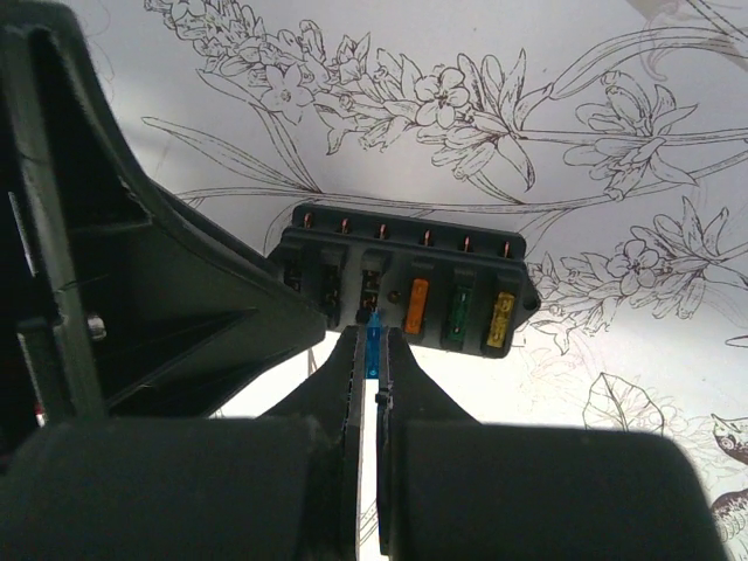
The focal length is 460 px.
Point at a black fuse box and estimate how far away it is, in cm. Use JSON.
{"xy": [448, 283], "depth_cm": 16.9}
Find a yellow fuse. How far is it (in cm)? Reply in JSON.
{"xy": [505, 303], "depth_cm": 16.3}
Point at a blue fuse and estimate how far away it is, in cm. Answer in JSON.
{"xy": [375, 350], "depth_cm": 12.0}
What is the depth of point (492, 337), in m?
0.166
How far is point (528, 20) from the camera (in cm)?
16.5
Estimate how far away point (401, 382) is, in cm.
9.6
